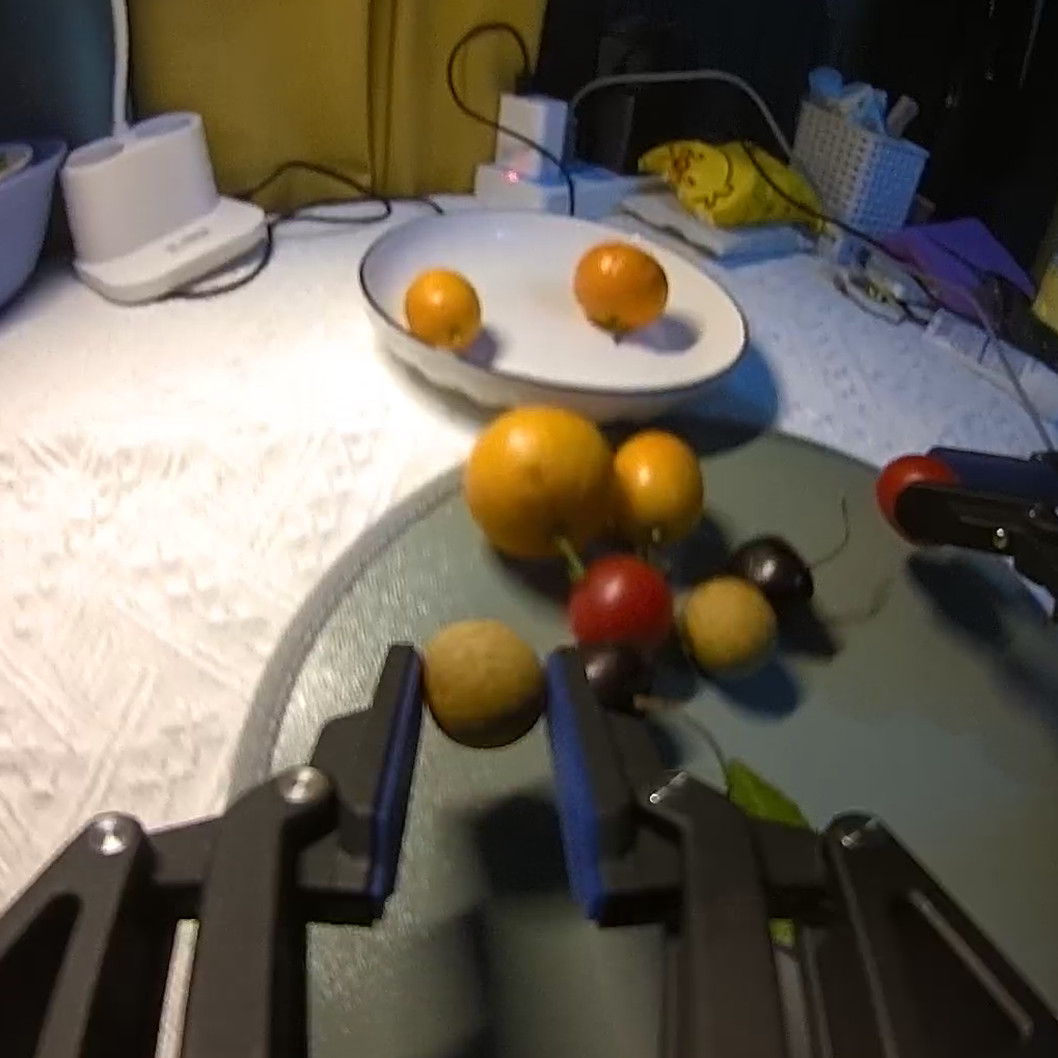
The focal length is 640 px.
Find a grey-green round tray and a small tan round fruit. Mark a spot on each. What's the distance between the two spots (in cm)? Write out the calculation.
Grey-green round tray: pixel (481, 1031), depth ≈ 9.9 cm
Small tan round fruit: pixel (481, 671), depth ≈ 11.1 cm
Difference across the image ≈ 7.9 cm
Depth difference = 11.1 - 9.9 = 1.2 cm
Distance = sqrt(difference across the image^2 + depth difference^2) = sqrt(7.9^2 + 1.2^2) = 8.0 cm
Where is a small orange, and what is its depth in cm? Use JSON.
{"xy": [619, 281], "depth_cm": 26.1}
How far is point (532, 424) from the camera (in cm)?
16.9
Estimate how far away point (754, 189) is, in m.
0.37
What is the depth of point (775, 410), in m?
0.27
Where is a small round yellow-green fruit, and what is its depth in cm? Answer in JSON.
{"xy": [729, 624], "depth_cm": 15.4}
